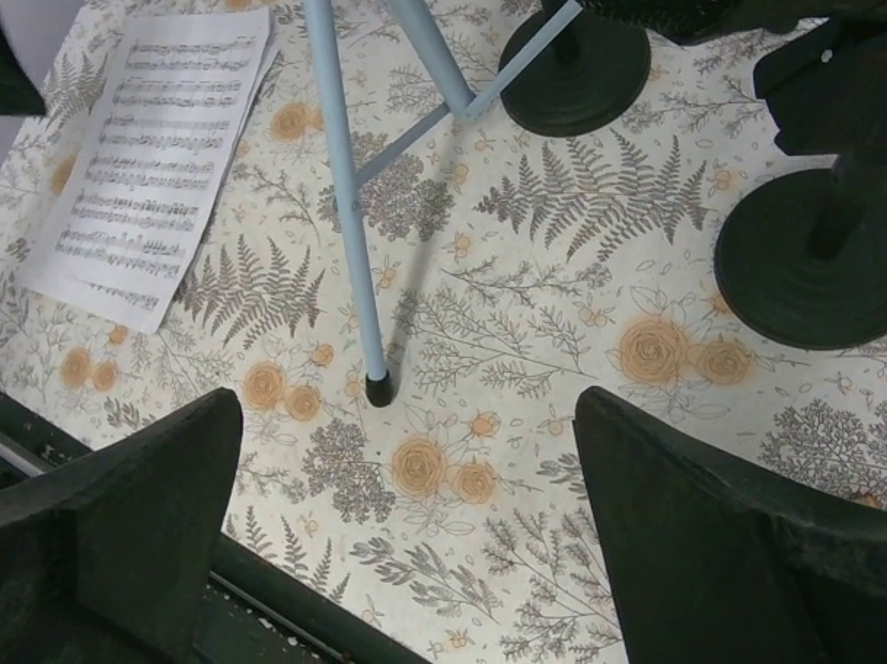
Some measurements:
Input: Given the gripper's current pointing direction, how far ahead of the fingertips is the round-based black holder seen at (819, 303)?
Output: roughly 15.3 cm
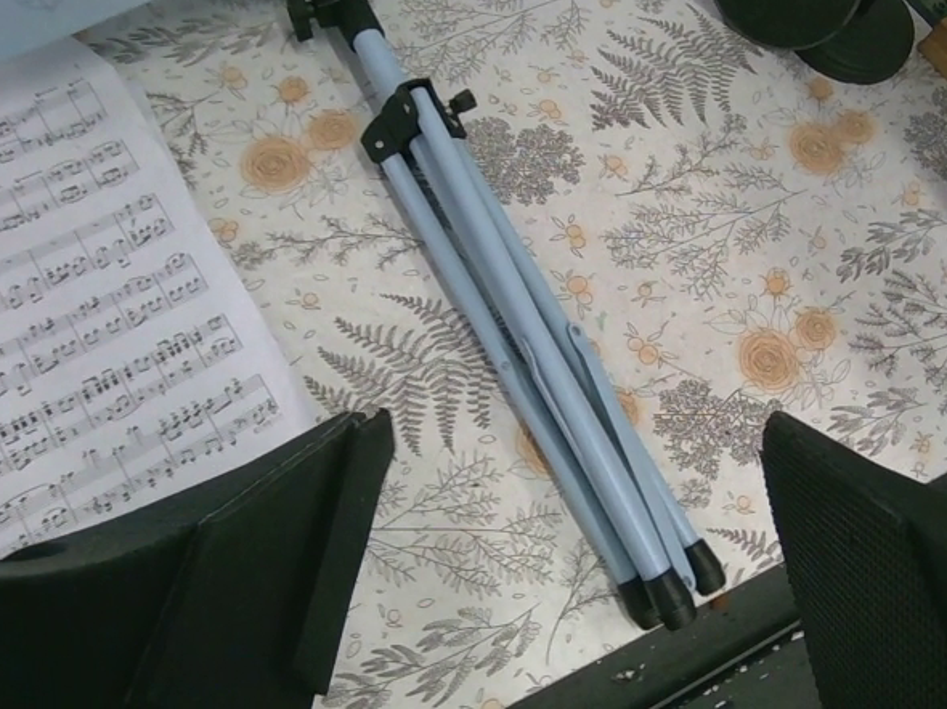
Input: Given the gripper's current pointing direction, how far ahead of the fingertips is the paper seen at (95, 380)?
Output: roughly 12.7 cm
